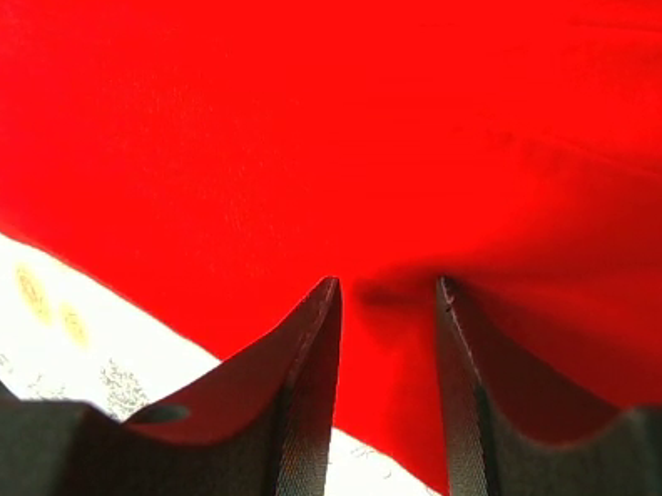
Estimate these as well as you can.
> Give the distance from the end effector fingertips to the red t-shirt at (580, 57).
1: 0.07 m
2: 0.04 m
1
